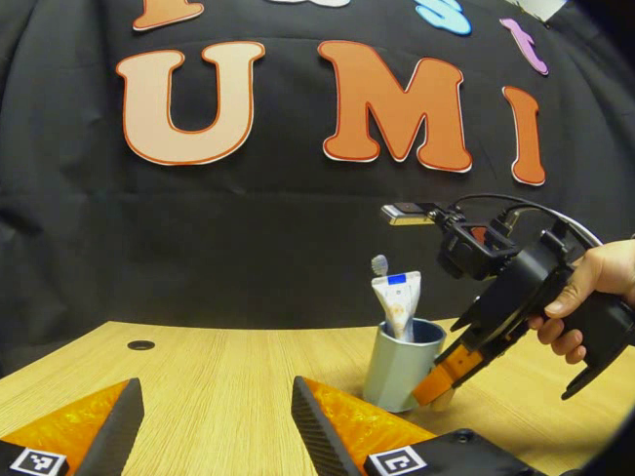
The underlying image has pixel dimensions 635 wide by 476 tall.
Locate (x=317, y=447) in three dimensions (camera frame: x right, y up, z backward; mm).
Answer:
(8, -87, -93)

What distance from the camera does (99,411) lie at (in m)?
0.079

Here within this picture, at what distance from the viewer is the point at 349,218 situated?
67.1 centimetres

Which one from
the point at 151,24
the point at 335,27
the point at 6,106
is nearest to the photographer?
the point at 6,106

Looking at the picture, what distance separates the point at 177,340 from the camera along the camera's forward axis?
571 millimetres

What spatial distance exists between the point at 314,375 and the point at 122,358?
1.193 feet

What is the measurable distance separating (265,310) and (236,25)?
0.742m

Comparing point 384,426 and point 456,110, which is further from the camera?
point 456,110

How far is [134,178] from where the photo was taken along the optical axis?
0.551m

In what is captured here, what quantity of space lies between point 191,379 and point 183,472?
0.230 m

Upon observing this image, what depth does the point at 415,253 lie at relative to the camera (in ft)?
2.378

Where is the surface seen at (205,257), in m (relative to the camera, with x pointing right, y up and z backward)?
(-0.230, -0.045, -0.611)

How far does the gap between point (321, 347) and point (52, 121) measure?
0.814m

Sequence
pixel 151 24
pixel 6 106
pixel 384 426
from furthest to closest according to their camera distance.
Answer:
pixel 151 24, pixel 6 106, pixel 384 426

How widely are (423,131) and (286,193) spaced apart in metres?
0.378

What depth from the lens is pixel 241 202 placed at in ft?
2.001

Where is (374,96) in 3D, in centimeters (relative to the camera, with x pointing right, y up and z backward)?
(15.1, 35.4, -63.7)

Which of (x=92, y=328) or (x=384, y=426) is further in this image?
(x=92, y=328)

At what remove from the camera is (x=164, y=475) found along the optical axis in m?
0.214

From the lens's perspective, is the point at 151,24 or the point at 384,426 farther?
the point at 151,24

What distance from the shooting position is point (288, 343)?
0.639m

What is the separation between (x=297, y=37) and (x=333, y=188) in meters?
0.407

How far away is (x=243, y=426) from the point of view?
34.9 centimetres
